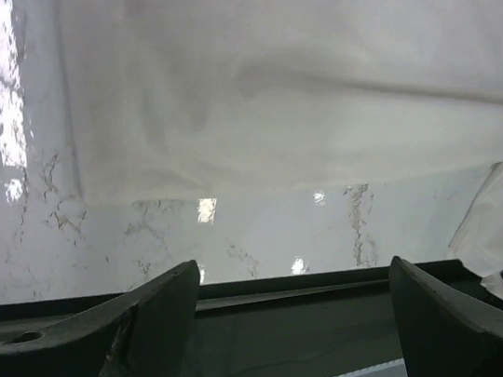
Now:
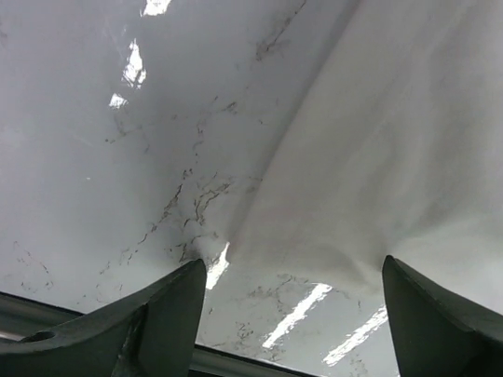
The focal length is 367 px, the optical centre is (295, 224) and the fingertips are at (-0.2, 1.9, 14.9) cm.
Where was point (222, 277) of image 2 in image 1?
[92, 226]
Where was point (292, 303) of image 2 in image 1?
[162, 227]
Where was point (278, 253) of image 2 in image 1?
[116, 187]
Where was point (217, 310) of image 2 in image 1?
[112, 256]
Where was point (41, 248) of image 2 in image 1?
out of view
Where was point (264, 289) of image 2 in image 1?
[134, 225]
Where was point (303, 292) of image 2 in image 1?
[163, 215]
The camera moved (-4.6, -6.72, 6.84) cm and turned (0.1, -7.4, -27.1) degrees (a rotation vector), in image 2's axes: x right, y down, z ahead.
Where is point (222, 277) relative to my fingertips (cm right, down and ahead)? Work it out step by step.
In image 1: (92, 226)
Lens distortion: small
Without the rotation = (92, 226) rotated by (-0.1, 7.4, 27.1) degrees = (168, 150)
Shift in y = 150 - 277 = -127 px
Pixels from centre = 150 - 224 = -74 px
Depth = (focal length * move down - pixels from centre * move ahead) / shift = (367 * (-6.72) - (-74) * 6.84) / (-127) = (-2466.24 - (-506.16)) / (-127) = -1960.08 / (-127) = 15.4 cm
Right of the camera = (x - centre x) * depth / focal length = (222 - 295) * 15.4 / 367 = -3.1 cm
Down from the camera = (y - centre y) * depth / focal length = (277 - 224) * 15.4 / 367 = 2.2 cm
Offset = (right, down, depth) - fingertips = (-3.1, 2.2, 15.4) - (-0.2, 1.9, 14.9) = (-2.9, 0.3, 0.5) cm
Between the fingers? maybe
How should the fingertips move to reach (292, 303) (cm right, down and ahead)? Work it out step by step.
In image 1: (162, 227)
Lens distortion: small
Without the rotation = (162, 227) rotated by (-0.1, 7.4, 27.1) degrees = (224, 180)
Shift in y = 180 - 303 = -123 px
Pixels from centre = 180 - 224 = -44 px
Depth = (focal length * move down - pixels from centre * move ahead) / shift = (367 * (-6.72) - (-44) * 6.84) / (-123) = (-2466.24 - (-300.96)) / (-123) = -2165.28 / (-123) = 17.6 cm
Right of the camera = (x - centre x) * depth / focal length = (292 - 295) * 17.6 / 367 = -0.1 cm
Down from the camera = (y - centre y) * depth / focal length = (303 - 224) * 17.6 / 367 = 3.8 cm
Offset = (right, down, depth) - fingertips = (-0.1, 3.8, 17.6) - (-0.2, 1.9, 14.9) = (0.1, 1.9, 2.7) cm
Between the fingers? no
